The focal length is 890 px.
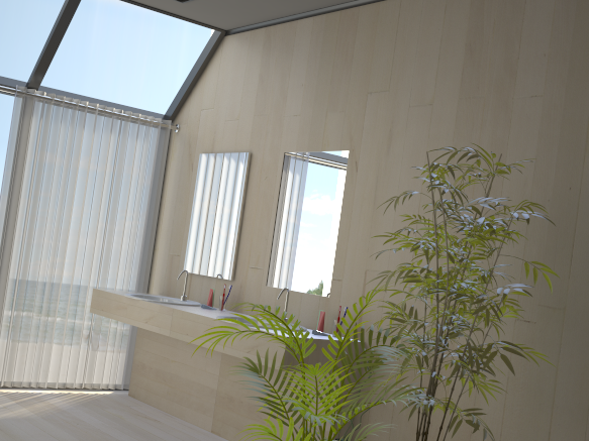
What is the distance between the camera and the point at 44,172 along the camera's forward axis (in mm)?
6391

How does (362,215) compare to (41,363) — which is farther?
(41,363)

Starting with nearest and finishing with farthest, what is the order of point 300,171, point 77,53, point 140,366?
point 300,171
point 140,366
point 77,53

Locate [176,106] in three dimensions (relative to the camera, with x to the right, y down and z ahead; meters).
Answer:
(-0.90, -0.88, 6.92)

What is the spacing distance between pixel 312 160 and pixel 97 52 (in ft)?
39.4

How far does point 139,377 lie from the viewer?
21.7ft

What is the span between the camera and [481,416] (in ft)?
13.6

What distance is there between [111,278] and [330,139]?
7.39 ft

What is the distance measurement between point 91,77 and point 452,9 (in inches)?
504

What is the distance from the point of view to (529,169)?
4127mm

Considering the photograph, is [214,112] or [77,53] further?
[77,53]

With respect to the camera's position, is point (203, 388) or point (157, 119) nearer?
point (203, 388)

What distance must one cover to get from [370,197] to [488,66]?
1021 mm

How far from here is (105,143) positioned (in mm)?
6623

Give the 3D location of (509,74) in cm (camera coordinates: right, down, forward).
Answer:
(104, -71, 431)

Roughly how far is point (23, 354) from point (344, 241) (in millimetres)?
2601

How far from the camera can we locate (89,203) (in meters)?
6.55

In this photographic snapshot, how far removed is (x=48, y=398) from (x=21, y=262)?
0.96m

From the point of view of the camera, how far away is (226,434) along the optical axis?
5596 mm

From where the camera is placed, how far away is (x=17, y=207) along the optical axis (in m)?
6.24

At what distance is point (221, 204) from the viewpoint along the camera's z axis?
20.4 feet

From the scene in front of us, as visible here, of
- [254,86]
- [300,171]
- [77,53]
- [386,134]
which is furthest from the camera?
[77,53]

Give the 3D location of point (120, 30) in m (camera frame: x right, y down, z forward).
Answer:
(-3.21, -3.51, 16.73)
